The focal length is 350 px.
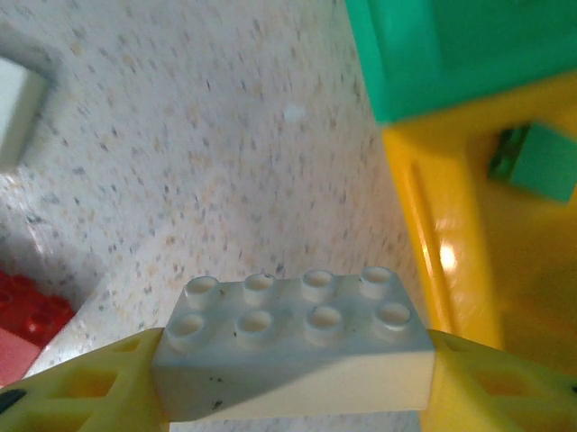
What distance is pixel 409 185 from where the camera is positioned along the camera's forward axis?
0.140 m

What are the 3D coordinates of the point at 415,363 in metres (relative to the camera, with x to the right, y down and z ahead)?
(0.027, 0.031, 0.075)

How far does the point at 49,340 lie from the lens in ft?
0.427

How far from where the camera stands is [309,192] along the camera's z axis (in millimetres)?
167

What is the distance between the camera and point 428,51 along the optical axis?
12.1cm

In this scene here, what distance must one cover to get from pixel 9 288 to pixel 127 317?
4.6cm

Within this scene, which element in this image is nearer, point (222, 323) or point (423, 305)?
point (222, 323)

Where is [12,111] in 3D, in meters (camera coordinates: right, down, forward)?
(-0.100, -0.039, 0.125)

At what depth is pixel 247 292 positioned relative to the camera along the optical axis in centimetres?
8.8

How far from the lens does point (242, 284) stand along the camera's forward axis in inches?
3.70

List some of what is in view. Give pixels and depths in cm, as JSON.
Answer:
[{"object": "loose white lego", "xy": [18, 108], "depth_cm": 12.7}, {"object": "orange-yellow container", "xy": [451, 270], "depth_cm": 14.6}, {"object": "cream-white eight-stud lego", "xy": [297, 346], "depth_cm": 7.5}, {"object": "green lego", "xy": [536, 162], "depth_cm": 16.7}]

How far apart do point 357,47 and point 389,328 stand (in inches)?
4.27

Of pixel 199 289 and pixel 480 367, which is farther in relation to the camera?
pixel 199 289

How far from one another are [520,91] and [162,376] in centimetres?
12.6

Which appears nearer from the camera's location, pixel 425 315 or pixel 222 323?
pixel 222 323

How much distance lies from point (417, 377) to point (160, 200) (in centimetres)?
12.3

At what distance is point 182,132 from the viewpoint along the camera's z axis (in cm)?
15.2

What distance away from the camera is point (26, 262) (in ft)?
0.483
